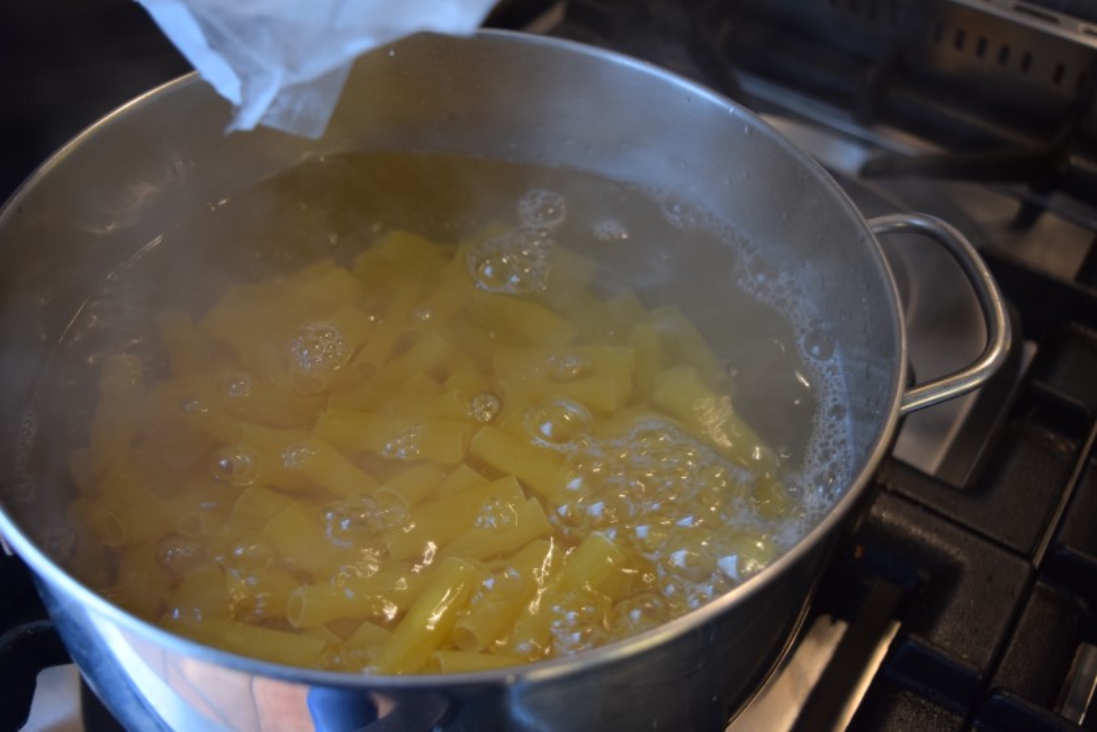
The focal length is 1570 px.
The object referred to as the yellow pasta piece at x=395, y=435 is roughly 5 centimetres long.
Between the pot handle at x=981, y=292 and the tubular pasta piece at x=449, y=517, the distance is 17 centimetres.
